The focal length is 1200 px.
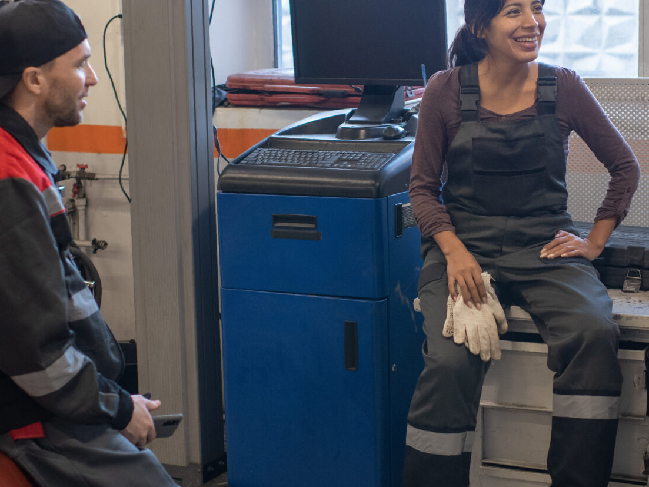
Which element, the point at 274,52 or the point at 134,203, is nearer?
the point at 134,203

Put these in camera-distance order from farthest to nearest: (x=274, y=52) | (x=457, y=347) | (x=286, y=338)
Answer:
1. (x=274, y=52)
2. (x=286, y=338)
3. (x=457, y=347)

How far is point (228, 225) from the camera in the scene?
3.54m

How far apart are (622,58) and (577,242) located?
3.67ft

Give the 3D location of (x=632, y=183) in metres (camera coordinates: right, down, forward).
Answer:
(0.81, -0.16, 3.12)

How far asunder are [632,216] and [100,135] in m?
2.14

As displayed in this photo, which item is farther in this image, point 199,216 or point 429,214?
point 199,216

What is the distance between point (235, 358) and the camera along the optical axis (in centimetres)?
358

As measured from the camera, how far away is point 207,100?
146 inches

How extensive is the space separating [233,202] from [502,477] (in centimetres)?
113

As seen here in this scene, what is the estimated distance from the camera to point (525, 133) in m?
3.06

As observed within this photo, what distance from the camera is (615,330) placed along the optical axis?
2.80 m

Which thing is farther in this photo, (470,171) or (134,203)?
(134,203)

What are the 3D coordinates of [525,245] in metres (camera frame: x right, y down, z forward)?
(0.52, 0.01, 3.05)

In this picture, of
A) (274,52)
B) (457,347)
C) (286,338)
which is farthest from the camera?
(274,52)

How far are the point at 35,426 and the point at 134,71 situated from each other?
1751mm

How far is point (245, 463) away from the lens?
142 inches

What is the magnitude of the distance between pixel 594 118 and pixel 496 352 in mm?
692

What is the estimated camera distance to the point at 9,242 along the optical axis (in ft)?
6.66

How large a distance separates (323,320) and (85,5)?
1.92m

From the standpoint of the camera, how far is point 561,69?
3151mm

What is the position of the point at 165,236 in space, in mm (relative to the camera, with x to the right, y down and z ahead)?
(-484, -22, 3701)

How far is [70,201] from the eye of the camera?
4.72 meters
